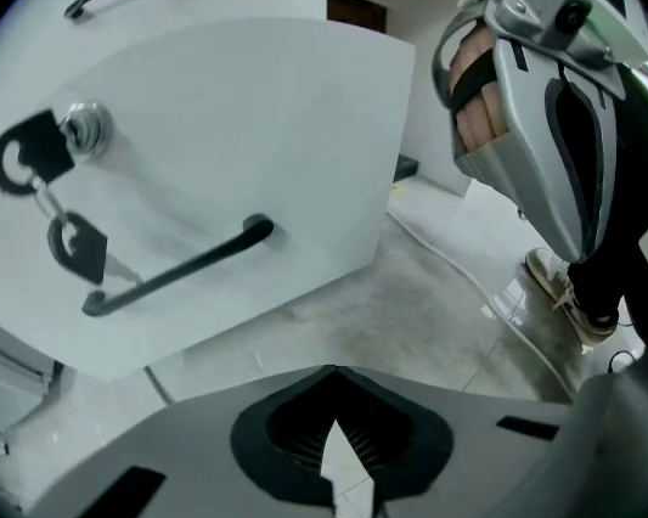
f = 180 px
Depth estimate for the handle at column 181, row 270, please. 6.8 centimeters
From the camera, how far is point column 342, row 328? 22.9 centimeters
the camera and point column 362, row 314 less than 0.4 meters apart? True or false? true
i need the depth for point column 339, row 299 26.1 centimeters
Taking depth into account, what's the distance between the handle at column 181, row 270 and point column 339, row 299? 21.7 centimeters
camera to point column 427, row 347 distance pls 20.4 centimeters
